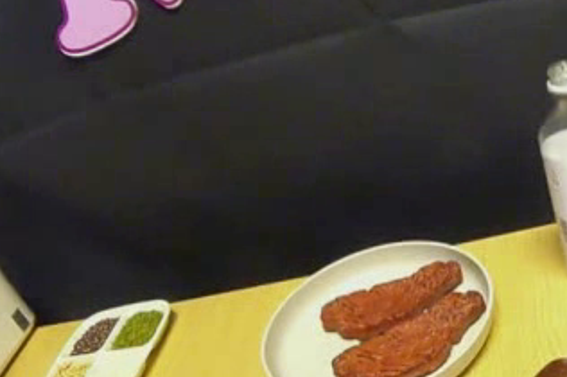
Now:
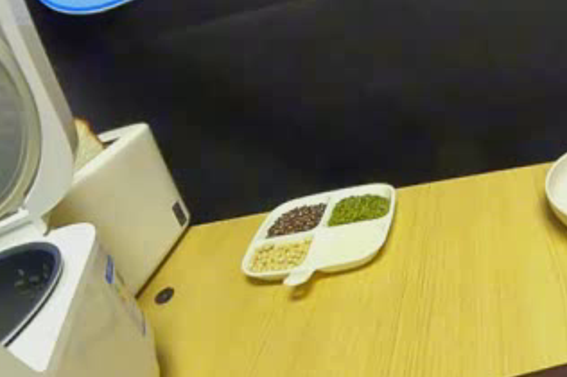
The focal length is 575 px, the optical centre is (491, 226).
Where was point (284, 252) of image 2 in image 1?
[74, 373]
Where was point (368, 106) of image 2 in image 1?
[162, 208]
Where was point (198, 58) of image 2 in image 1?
[17, 172]
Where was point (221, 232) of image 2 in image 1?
[55, 337]
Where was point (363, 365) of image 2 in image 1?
out of view
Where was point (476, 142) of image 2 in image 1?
[273, 236]
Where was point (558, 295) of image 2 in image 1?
out of view
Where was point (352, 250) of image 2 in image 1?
out of view
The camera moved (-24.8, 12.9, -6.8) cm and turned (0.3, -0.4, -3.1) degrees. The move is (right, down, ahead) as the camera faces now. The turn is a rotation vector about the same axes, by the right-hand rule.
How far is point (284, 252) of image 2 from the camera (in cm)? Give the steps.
Match in image 1: (74, 373)
Lens distortion: too large to triangulate
Depth ≈ 55.2 cm
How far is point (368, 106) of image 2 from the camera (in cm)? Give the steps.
Match in image 1: (162, 208)
Lens distortion: too large to triangulate
Depth ≈ 70.9 cm
